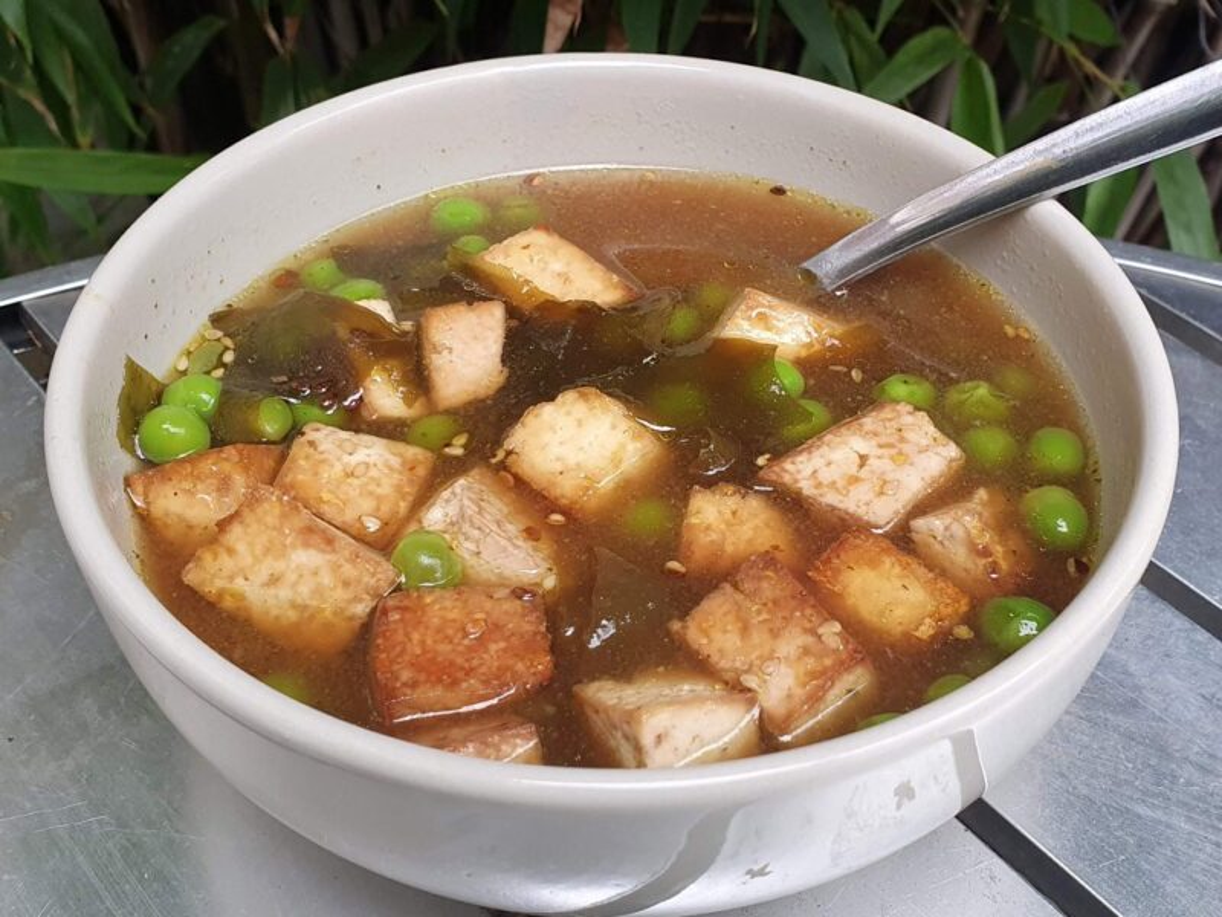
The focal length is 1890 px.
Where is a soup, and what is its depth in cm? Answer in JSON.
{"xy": [608, 476], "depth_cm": 27.8}
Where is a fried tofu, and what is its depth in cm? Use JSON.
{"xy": [290, 573], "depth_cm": 25.8}
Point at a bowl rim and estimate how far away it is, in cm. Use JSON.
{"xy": [556, 778], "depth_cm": 20.7}
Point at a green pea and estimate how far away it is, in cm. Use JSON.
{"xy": [1013, 622], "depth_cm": 25.3}
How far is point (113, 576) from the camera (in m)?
0.23
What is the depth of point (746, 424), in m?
0.28
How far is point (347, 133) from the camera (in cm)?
30.7
